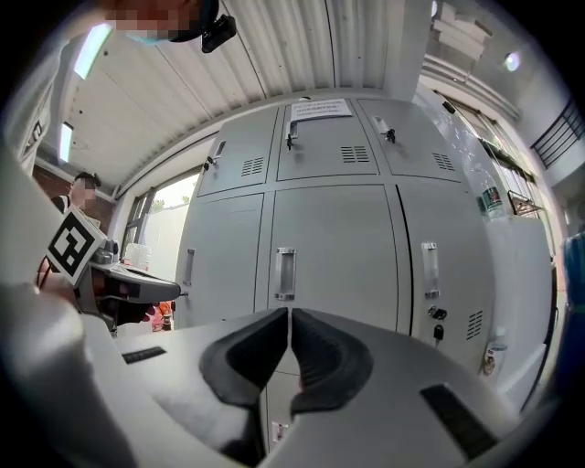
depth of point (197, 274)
32.2 cm
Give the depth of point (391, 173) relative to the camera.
27.8 cm
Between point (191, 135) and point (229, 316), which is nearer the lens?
point (229, 316)
